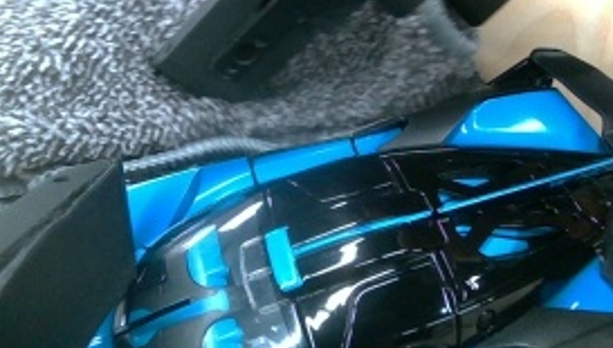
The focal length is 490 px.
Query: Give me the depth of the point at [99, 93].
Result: 0.119 meters, roughly.
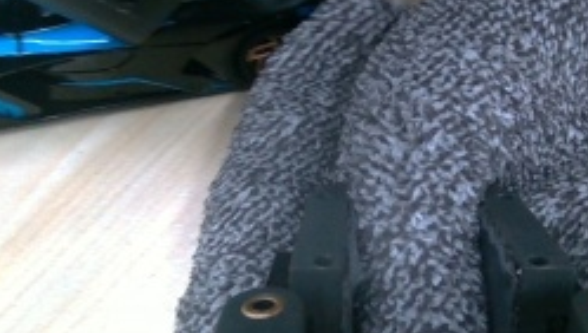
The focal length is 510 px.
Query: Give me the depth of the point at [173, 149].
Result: 0.140 meters, roughly.
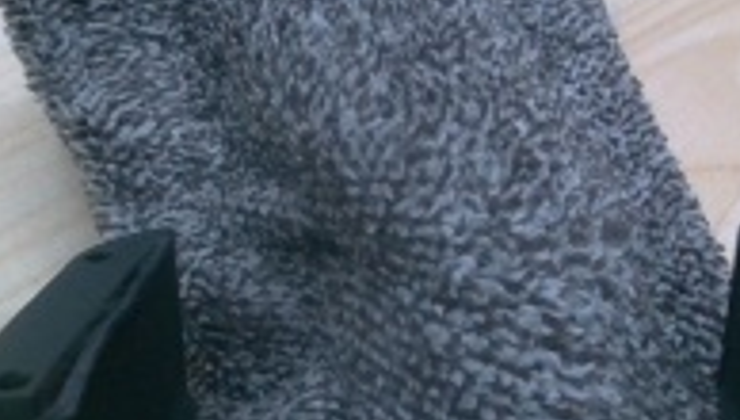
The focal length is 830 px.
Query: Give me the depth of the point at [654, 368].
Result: 0.089 meters, roughly.
